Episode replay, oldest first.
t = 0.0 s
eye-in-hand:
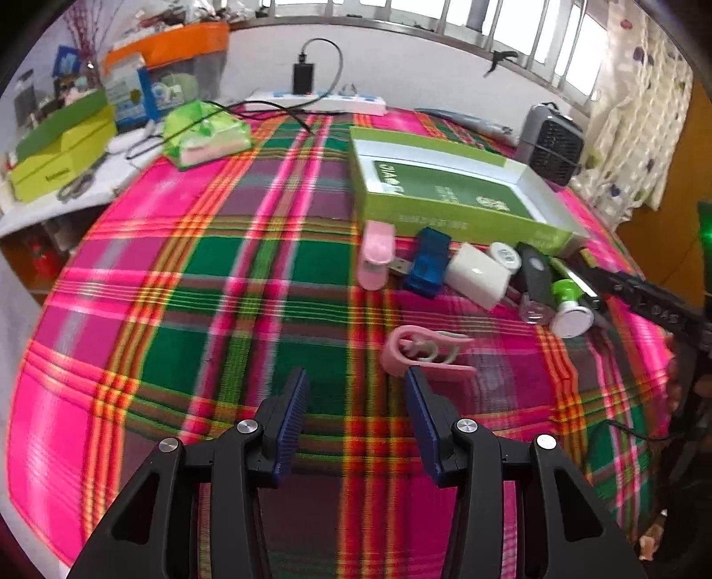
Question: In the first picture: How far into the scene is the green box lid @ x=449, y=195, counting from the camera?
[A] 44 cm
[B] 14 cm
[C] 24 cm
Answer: C

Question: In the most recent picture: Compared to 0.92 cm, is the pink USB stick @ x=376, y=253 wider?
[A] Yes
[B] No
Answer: A

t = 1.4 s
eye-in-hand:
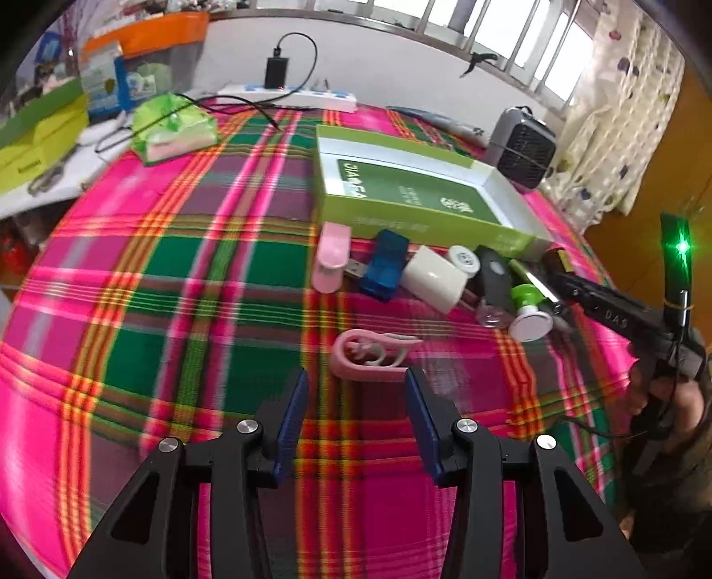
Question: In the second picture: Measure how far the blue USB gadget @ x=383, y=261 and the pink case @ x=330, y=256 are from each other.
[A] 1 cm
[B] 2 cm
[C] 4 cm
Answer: C

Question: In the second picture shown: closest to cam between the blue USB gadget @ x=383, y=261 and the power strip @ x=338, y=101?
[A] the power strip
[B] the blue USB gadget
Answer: B

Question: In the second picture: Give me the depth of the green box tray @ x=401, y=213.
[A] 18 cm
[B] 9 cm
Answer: A

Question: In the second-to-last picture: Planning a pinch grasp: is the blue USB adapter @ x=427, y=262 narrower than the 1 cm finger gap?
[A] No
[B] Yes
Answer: A

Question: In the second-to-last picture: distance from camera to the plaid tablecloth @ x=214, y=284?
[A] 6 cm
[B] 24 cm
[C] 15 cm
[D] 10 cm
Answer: C

